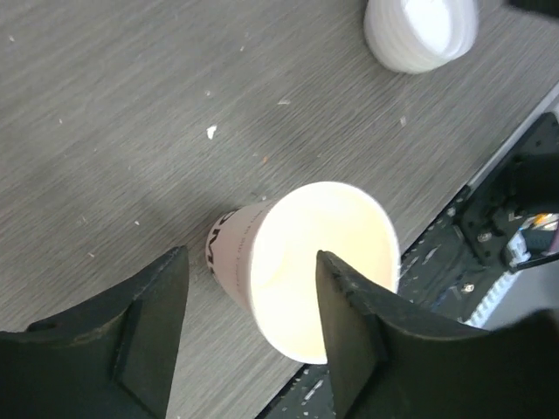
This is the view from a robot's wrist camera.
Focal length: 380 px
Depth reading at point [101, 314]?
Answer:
7.9 centimeters.
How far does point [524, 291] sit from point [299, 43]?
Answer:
37.3 centimeters.
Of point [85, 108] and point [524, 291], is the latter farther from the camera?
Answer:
Yes.
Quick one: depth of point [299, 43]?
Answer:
30.4 centimeters.
